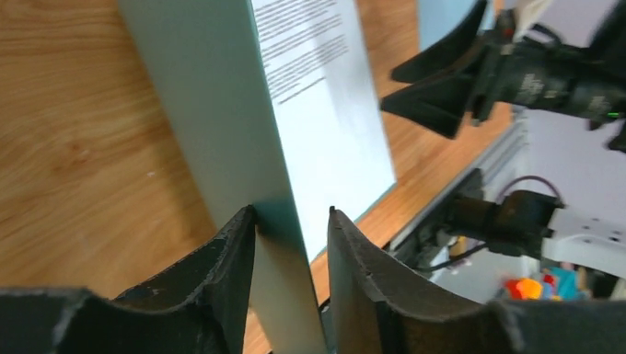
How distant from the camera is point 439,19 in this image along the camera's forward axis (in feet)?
1.809

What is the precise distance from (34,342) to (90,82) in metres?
0.286

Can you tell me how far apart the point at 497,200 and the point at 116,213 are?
27.56 inches

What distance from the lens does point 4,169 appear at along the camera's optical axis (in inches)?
9.57

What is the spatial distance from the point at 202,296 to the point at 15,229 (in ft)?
0.832

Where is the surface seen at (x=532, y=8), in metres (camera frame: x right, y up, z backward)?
(0.179, 0.137, -0.327)

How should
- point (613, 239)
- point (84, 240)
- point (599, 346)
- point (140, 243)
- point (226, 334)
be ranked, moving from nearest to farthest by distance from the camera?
point (599, 346)
point (226, 334)
point (84, 240)
point (140, 243)
point (613, 239)

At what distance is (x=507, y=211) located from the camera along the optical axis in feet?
1.849

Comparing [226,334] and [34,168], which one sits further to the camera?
[34,168]

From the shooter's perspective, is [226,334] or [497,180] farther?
[497,180]

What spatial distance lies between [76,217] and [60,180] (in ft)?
0.096

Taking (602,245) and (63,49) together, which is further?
(602,245)

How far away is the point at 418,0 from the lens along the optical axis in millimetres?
511

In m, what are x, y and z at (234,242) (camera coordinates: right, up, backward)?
(-0.021, -0.018, -0.107)

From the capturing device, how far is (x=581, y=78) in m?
0.346

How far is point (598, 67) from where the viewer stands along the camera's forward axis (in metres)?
0.331

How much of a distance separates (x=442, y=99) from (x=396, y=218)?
222mm

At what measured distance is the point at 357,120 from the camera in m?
0.466

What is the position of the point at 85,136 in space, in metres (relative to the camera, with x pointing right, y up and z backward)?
(-0.162, 0.029, -0.273)

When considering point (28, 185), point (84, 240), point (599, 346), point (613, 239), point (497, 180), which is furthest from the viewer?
point (497, 180)

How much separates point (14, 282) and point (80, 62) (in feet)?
0.510

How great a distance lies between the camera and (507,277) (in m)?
0.870

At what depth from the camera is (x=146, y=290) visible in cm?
7.4
